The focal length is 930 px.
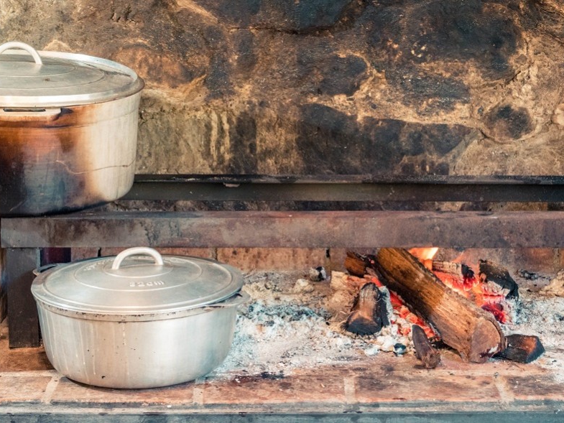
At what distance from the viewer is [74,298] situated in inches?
105

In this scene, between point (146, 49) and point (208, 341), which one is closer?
point (208, 341)

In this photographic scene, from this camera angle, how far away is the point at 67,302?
8.67 ft

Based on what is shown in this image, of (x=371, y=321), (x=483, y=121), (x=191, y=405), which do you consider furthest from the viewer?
(x=483, y=121)

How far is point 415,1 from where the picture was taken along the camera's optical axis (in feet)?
11.8

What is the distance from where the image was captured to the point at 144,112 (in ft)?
12.3

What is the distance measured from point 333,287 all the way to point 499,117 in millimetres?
964

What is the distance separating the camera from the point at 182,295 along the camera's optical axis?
267 cm

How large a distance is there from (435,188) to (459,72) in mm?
513

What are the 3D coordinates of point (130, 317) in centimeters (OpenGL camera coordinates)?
(-42, -30, -260)

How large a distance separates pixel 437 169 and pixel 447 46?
501mm

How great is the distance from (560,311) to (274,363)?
46.0 inches

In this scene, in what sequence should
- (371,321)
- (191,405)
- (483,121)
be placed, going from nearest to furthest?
(191,405), (371,321), (483,121)

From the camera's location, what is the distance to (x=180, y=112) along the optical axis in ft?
12.3

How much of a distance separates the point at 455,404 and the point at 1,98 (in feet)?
5.18

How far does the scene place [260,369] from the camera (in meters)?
2.93

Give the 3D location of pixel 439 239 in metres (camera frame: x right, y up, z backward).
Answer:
(0.51, -0.09, -3.04)

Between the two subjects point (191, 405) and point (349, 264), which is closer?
point (191, 405)

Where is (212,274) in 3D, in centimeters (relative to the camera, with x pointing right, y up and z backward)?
(-22, -20, -288)

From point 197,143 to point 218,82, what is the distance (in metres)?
0.27

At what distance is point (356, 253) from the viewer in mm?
3718

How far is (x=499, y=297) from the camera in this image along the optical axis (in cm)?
349

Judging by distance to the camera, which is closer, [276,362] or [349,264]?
[276,362]
